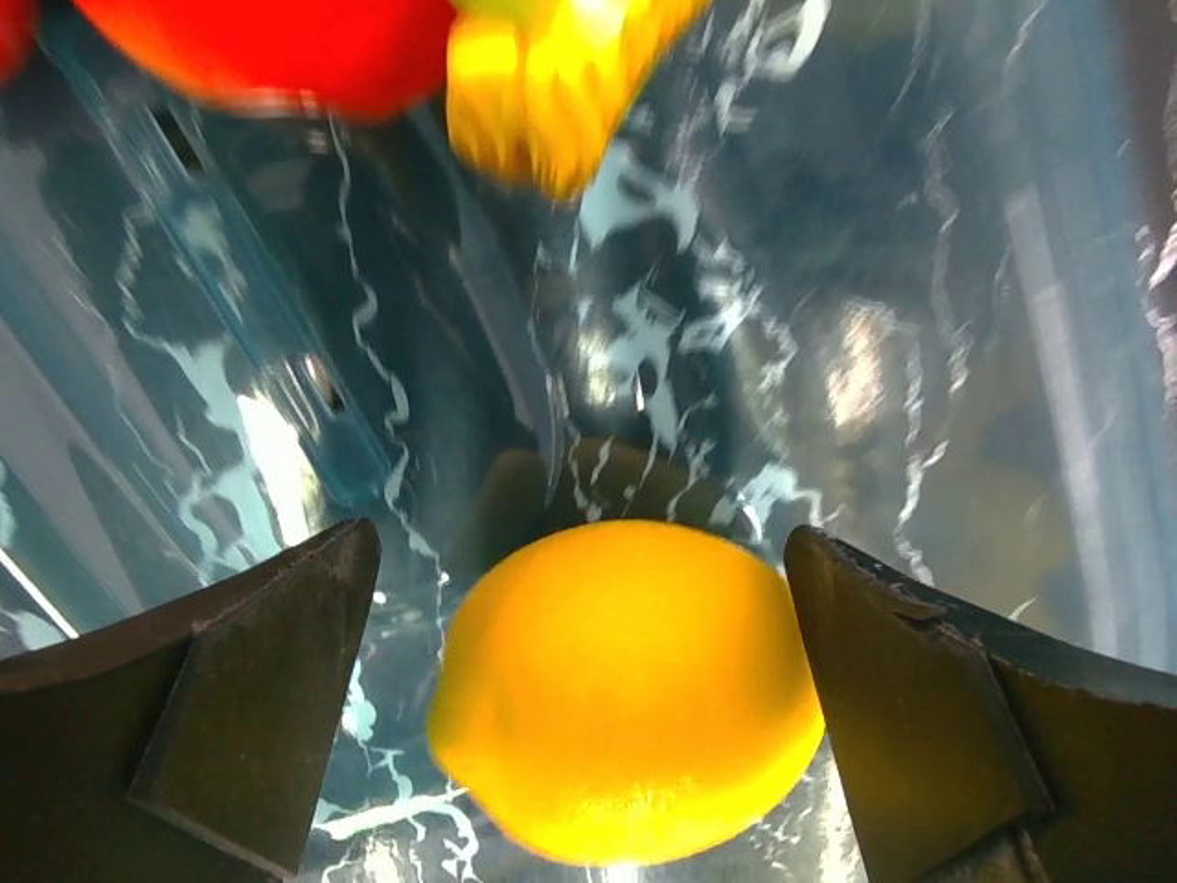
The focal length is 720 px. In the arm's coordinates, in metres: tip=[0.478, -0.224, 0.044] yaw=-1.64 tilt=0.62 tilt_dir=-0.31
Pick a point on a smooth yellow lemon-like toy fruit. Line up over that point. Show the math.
Smooth yellow lemon-like toy fruit: pixel (626, 690)
Spot straight below the gripper: (582, 541)
Error right in the picture ≈ 0.004 m
Error up in the picture ≈ -0.019 m
Picture right, in the arm's axes = (cos(yaw), sin(yaw)) = (cos(-1.64), sin(-1.64)) = (-0.069, -0.998)
Picture up, in the arm's axes = (-sin(yaw), cos(yaw)) = (0.998, -0.069)
Move = error right × picture right + error up × picture up = 0.004 × (-0.069, -0.998) + (-0.019) × (0.998, -0.069) = (-0.019, -0.003) m
Goal = tip + move = (0.478, -0.224) + (-0.019, -0.003) = (0.459, -0.227) m
Length of the move = √((-0.019)² + (-0.003)²) = 0.019 m
Lined up to begin with (within 0.02 m)? 0.019 < 0.02, so yes
